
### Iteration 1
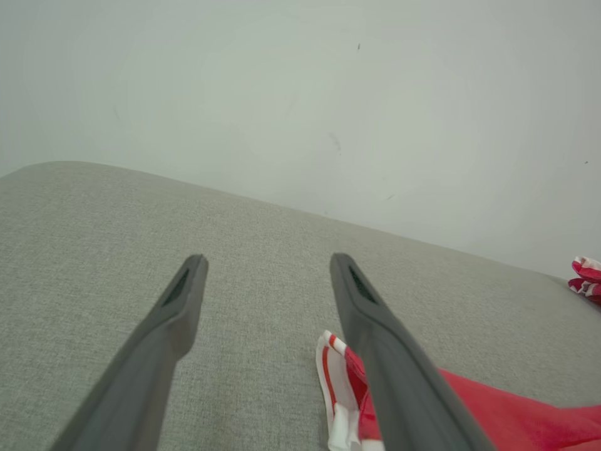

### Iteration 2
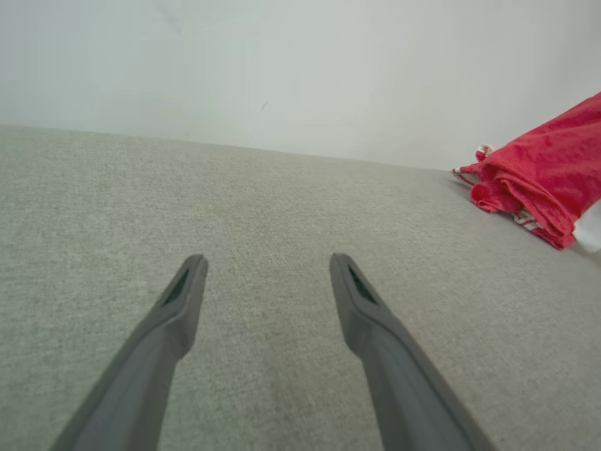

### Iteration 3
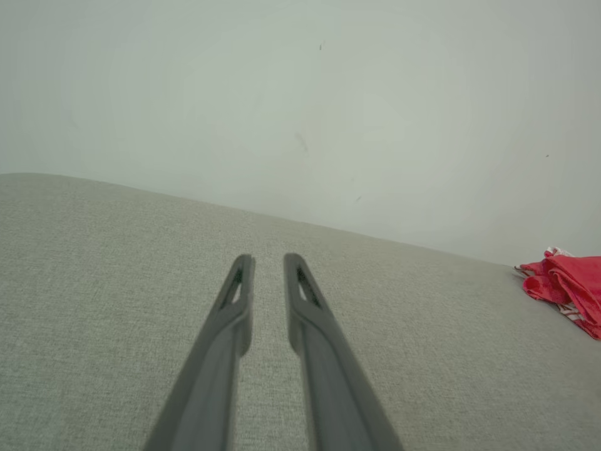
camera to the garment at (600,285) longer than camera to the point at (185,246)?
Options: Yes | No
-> Yes
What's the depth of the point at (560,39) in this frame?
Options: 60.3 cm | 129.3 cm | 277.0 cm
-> 60.3 cm
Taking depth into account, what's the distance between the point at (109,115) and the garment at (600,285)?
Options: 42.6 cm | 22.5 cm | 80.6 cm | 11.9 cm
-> 80.6 cm
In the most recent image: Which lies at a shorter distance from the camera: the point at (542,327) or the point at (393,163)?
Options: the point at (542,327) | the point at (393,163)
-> the point at (542,327)
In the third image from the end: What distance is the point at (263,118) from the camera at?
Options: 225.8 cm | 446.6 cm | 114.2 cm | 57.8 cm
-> 57.8 cm
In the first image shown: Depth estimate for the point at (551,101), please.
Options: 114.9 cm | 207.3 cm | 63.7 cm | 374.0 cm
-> 63.7 cm
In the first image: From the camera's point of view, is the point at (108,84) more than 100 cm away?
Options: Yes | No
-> No
